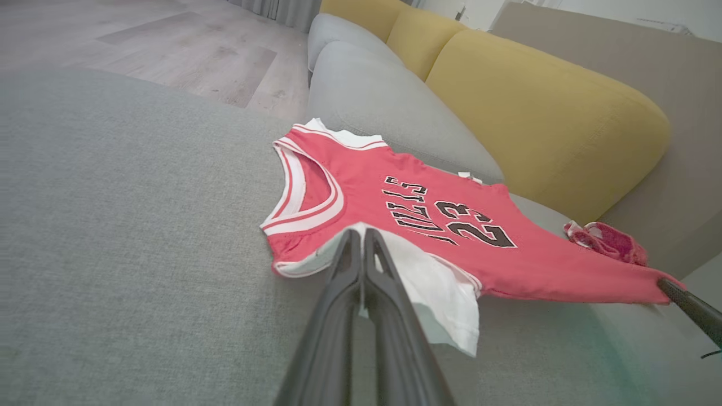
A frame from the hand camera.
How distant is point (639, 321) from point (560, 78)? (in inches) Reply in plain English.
Measured point to point, point (560, 78) and point (639, 321) are 27.9in apart.
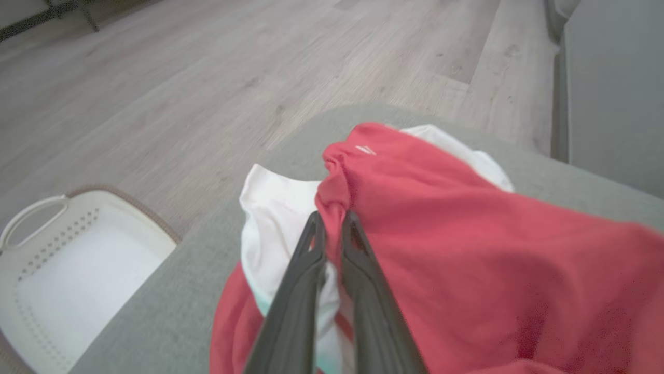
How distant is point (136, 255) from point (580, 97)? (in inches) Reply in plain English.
Measured point to point, point (580, 97) and point (136, 255) are 40.1in apart.
